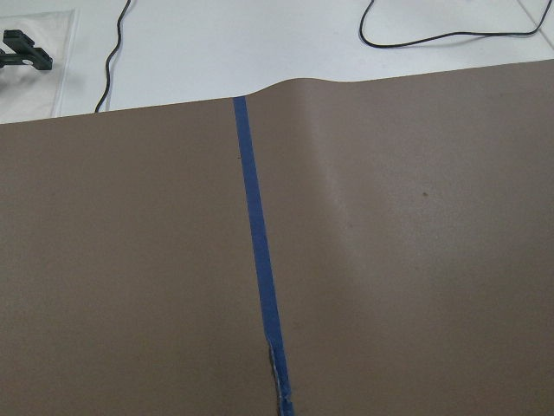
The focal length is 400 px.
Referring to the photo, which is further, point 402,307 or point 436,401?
point 402,307

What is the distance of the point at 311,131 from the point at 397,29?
0.318 m

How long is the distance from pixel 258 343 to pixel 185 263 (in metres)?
0.072

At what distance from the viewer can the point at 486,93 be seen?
338 millimetres

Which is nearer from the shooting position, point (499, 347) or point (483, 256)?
point (499, 347)

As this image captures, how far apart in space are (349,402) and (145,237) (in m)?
0.166

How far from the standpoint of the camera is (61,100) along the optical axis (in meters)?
0.484

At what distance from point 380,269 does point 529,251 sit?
100 millimetres

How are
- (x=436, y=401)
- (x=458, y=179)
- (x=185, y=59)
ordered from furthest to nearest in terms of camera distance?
(x=185, y=59) → (x=458, y=179) → (x=436, y=401)

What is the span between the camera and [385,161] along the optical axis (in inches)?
11.99

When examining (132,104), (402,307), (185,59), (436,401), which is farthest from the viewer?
(185,59)

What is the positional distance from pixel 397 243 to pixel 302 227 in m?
0.065

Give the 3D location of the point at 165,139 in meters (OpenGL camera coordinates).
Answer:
(-0.088, 0.056, -0.318)

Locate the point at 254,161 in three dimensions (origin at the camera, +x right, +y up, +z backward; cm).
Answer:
(-1.7, 3.7, -30.6)

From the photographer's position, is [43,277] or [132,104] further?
[132,104]

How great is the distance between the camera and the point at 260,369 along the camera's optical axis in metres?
0.233

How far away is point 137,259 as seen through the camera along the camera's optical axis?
0.269 metres

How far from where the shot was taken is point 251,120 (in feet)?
1.067

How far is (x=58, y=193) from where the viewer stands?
0.295m

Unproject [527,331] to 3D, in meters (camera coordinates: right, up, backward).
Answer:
(0.149, -0.072, -0.239)

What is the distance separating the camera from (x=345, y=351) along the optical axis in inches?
9.34

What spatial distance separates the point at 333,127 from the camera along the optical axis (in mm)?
321

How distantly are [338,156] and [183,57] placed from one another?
0.312 metres
